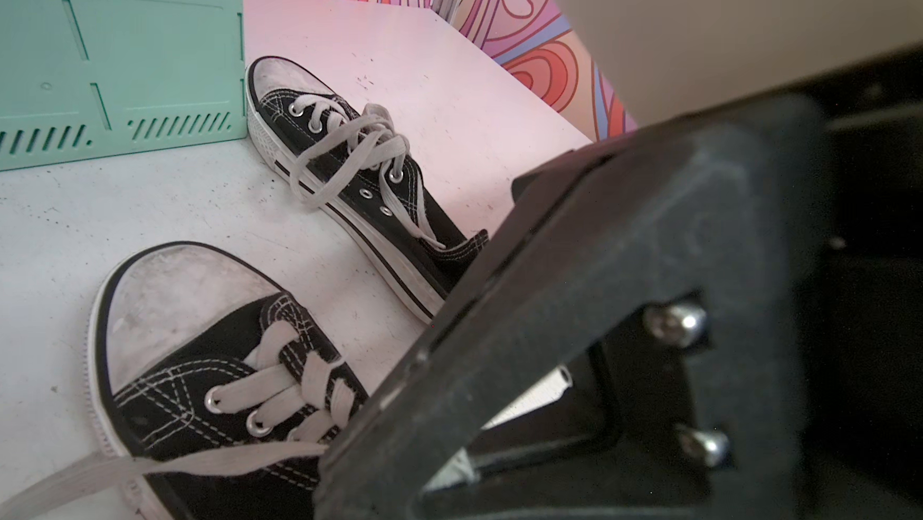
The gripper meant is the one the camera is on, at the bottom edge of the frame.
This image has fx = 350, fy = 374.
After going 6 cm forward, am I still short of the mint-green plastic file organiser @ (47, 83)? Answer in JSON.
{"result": true}
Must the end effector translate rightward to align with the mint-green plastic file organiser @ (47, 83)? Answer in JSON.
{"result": false}
